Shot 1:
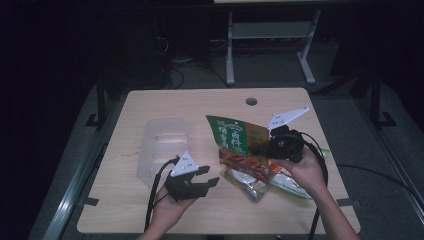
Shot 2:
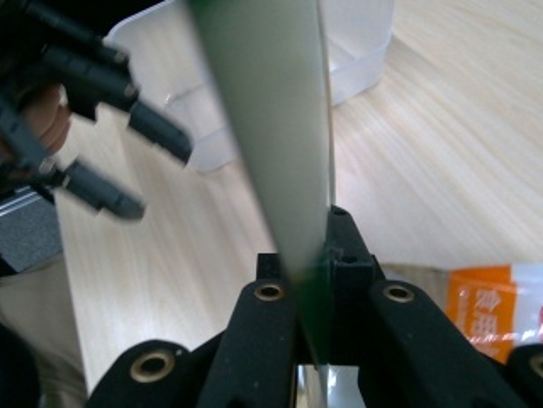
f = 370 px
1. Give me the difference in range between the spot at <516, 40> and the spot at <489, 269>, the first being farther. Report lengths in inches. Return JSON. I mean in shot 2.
{"value_in": 6.4}
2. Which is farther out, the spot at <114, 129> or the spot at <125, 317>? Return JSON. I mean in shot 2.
{"value": "spot at <114, 129>"}
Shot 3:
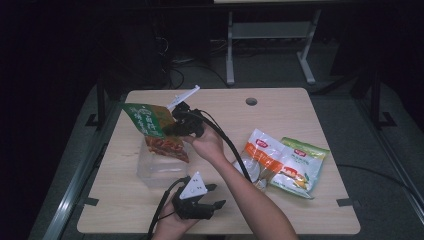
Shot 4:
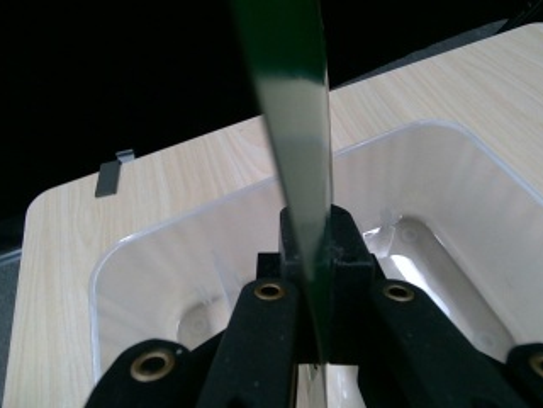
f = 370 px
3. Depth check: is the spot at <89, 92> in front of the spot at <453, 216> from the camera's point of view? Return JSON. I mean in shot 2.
{"value": true}
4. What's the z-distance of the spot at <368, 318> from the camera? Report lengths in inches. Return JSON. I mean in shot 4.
{"value_in": 2.7}
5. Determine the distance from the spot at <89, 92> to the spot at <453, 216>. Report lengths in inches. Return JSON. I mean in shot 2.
{"value_in": 10.4}
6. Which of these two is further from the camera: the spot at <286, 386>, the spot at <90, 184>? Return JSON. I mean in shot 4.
{"value": "spot at <90, 184>"}
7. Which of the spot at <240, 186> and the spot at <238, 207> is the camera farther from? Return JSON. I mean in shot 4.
{"value": "spot at <240, 186>"}
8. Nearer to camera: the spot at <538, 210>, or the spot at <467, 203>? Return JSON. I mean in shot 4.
{"value": "spot at <538, 210>"}
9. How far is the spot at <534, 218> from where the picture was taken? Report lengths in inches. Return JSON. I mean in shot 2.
{"value_in": 10.7}
